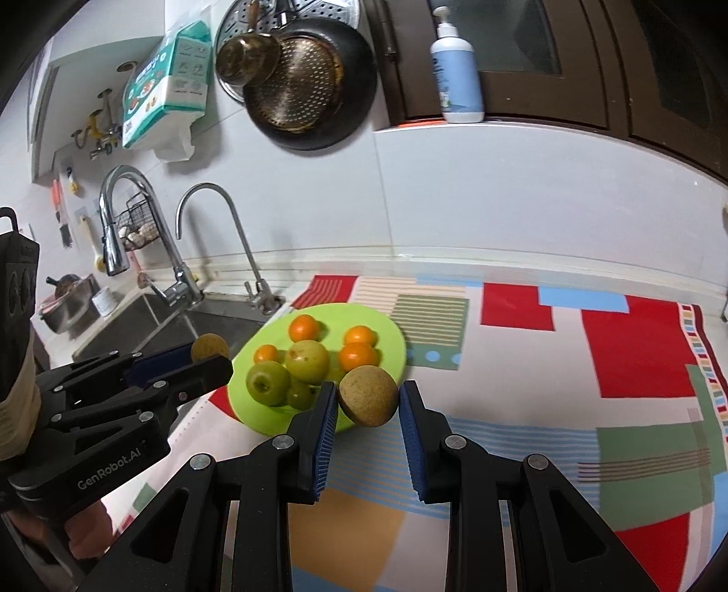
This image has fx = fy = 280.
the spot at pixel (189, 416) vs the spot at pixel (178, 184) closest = The spot at pixel (189, 416)
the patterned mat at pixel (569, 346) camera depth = 0.282 metres
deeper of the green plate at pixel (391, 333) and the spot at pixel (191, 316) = The spot at pixel (191, 316)
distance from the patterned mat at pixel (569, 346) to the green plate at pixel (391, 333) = 0.230 metres
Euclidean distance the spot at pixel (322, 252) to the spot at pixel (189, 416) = 0.359 metres
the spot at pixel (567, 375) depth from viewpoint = 0.252 metres
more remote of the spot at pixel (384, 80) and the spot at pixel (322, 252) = The spot at pixel (322, 252)
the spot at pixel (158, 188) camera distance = 0.562 metres
